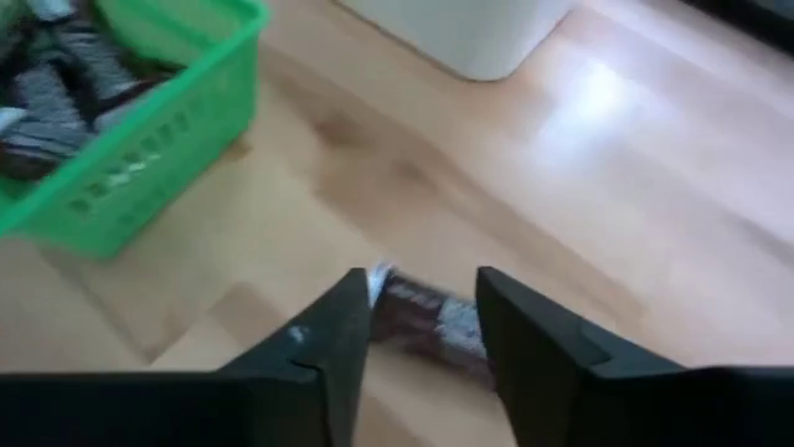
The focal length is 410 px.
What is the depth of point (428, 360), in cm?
15.1
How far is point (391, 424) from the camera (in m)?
0.140
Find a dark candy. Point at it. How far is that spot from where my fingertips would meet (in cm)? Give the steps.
Where the fingertips would meet: at (434, 290), depth ≈ 10.9 cm
Dark candy: at (427, 324), depth ≈ 15.0 cm
Ahead = object depth - fingertip depth = 15.0 - 10.9 = 4.1 cm
Right of the fingertips ≈ 0.2 cm
Down from the fingertips ≈ 2.0 cm
Total distance = √(ahead² + right² + down²) = √(4.1² + 0.2² + 2.0²) = 4.6 cm
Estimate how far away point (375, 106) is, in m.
0.205
